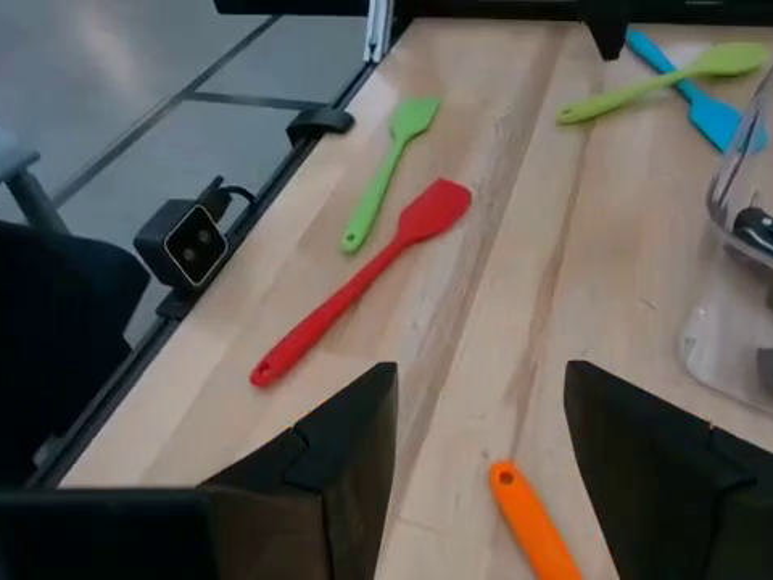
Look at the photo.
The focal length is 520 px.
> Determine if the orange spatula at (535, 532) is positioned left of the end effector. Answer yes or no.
No.
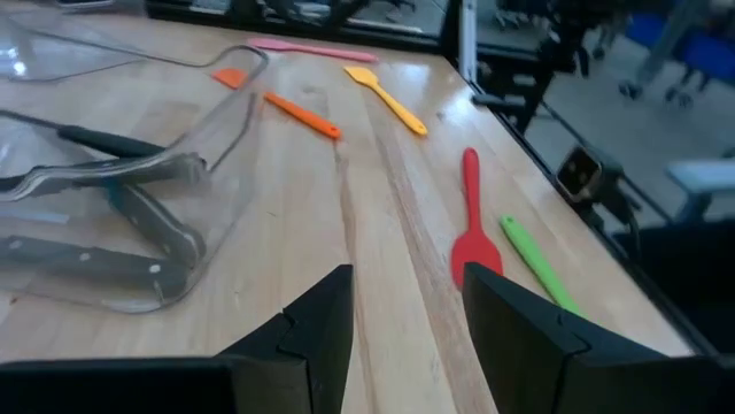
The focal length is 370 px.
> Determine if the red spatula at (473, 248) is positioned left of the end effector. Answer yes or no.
No.
